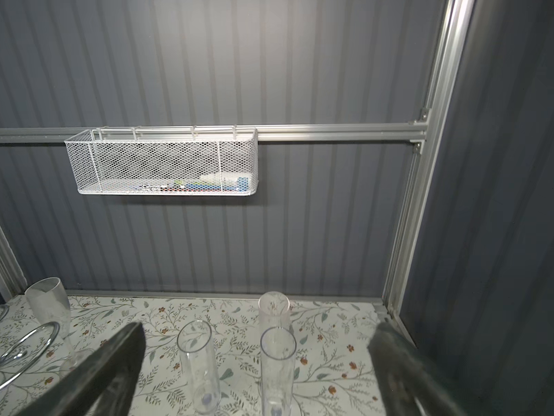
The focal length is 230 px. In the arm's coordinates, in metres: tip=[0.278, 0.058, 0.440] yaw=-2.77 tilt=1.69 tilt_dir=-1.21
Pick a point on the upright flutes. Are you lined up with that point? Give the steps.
Upright flutes: at (198, 360)
Spot straight below the gripper: below the image
Offset right in the image ≈ -0.079 m
Offset up in the image ≈ 0.150 m
Image right, in the arm's axes = (cos(yaw), sin(yaw)) = (cos(-2.77), sin(-2.77)) = (-0.932, -0.363)
Image up, in the arm's axes = (-sin(yaw), cos(yaw)) = (0.363, -0.932)
Move = offset right × image right + offset up × image up = -0.079 × (-0.932, -0.363) + 0.150 × (0.363, -0.932) = (0.128, -0.111) m
Goal = tip + move = (0.278, 0.058) + (0.128, -0.111) = (0.406, -0.053) m
Length of the move = √(0.128² + (-0.111)²) = 0.169 m
Lined up (within 0.02 m)? 0.169 ≥ 0.02, so no
